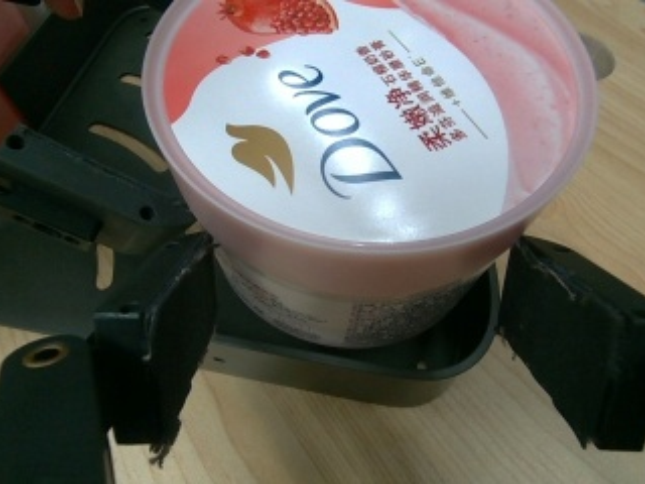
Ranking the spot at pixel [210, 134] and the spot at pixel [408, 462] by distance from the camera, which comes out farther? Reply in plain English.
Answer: The spot at pixel [408, 462] is more distant.
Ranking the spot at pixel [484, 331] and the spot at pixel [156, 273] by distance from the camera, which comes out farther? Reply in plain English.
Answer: The spot at pixel [484, 331] is more distant.
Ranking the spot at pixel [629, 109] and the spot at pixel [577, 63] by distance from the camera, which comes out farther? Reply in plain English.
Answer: The spot at pixel [629, 109] is more distant.
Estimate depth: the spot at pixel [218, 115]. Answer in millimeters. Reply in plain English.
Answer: Roughly 75 millimetres from the viewpoint.
